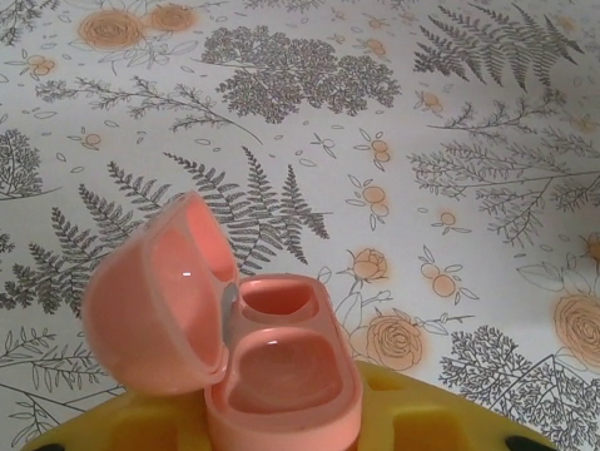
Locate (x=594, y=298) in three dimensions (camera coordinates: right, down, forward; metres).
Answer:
(0.156, 0.039, 0.266)

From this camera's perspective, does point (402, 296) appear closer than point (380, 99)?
Yes

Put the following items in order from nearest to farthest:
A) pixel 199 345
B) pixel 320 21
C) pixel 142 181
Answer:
1. pixel 199 345
2. pixel 142 181
3. pixel 320 21

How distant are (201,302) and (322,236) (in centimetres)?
18.3

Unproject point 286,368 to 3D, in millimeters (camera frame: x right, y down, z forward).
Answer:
(-2, 20, 71)

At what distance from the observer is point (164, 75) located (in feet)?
0.96

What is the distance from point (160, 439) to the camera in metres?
0.07

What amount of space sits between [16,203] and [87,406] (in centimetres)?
10.6

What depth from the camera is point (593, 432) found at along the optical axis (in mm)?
228

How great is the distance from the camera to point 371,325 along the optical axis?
23.4 centimetres

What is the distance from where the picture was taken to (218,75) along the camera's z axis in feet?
0.99

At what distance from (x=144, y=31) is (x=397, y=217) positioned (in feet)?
0.66

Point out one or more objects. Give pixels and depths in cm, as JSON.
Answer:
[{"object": "upright orange-pink case", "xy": [277, 368], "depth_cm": 7.1}]

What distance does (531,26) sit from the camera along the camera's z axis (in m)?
0.40

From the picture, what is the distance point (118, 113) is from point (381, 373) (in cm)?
23.9

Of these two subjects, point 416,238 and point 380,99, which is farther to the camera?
point 380,99

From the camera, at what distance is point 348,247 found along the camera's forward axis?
25.3 cm

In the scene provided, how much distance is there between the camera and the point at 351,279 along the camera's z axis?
244mm
